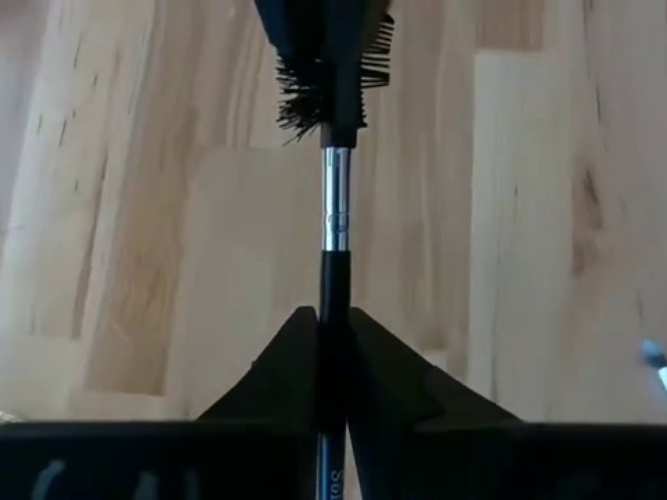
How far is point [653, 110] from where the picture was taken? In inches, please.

8.5 inches.

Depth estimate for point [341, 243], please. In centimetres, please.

9.2 centimetres.

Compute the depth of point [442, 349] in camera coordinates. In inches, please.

7.8 inches.

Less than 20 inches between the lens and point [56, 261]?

Yes.

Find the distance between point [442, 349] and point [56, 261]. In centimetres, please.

18.3 centimetres.

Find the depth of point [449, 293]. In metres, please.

0.202 metres.

